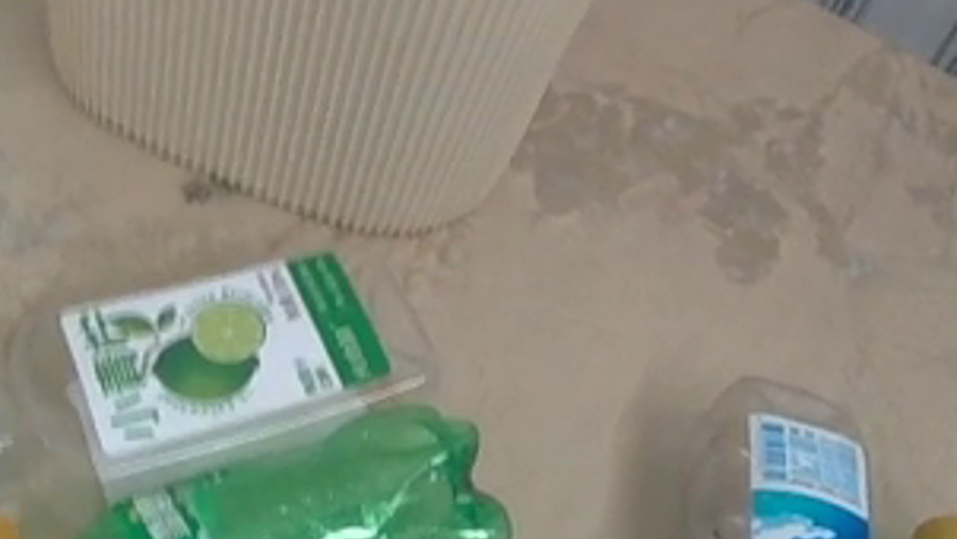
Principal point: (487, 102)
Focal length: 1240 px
What are the coordinates, in millimetres, of the lime label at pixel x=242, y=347 in a camera-centered frame with axes x forward, y right, z down? -> (389, -77, 77)
